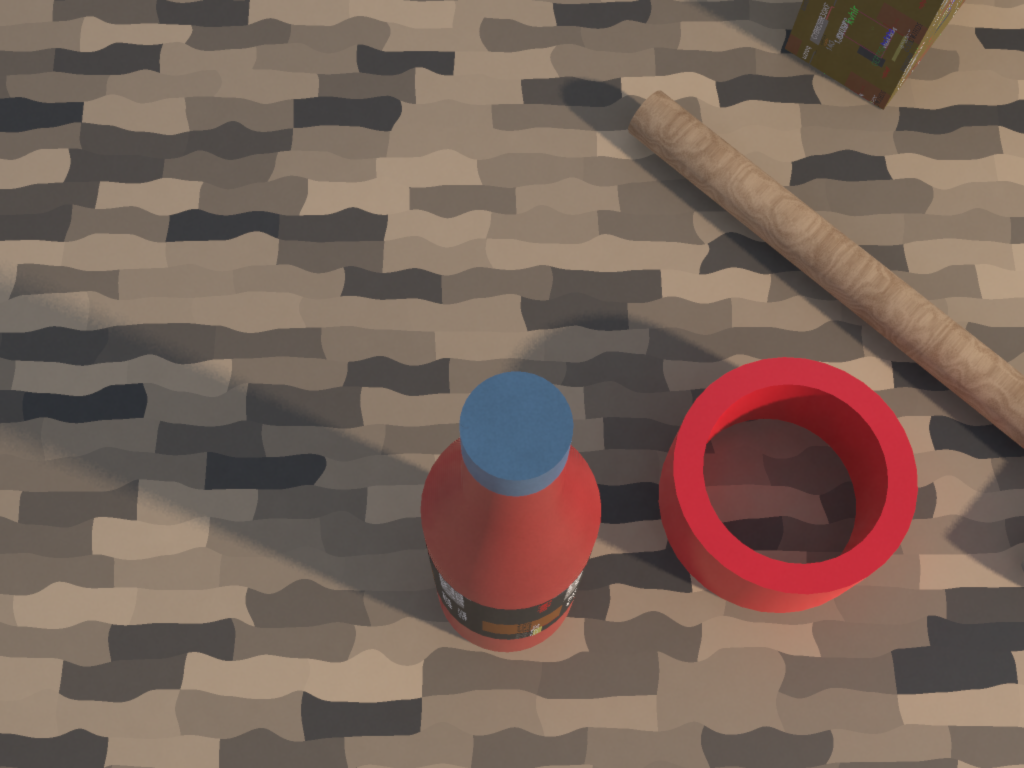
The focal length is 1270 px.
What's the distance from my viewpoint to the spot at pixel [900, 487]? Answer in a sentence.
The depth of the spot at pixel [900, 487] is 0.519 m.
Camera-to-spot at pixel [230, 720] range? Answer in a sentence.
The distance between the lens and the spot at pixel [230, 720] is 0.531 m.
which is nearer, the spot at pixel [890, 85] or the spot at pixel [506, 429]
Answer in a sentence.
From the camera's viewpoint, the closer of the spot at pixel [890, 85] and the spot at pixel [506, 429] is the spot at pixel [506, 429].
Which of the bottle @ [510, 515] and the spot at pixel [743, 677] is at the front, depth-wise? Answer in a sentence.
From the camera's viewpoint, the closer of the bottle @ [510, 515] and the spot at pixel [743, 677] is the bottle @ [510, 515].
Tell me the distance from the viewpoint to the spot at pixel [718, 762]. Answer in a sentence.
The spot at pixel [718, 762] is at a depth of 0.529 m.
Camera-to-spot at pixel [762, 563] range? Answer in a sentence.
From where the picture was taken, the spot at pixel [762, 563] is about 0.508 m away.
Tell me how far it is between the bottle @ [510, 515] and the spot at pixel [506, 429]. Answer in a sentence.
The Euclidean distance from the bottle @ [510, 515] to the spot at pixel [506, 429] measures 0.041 m.
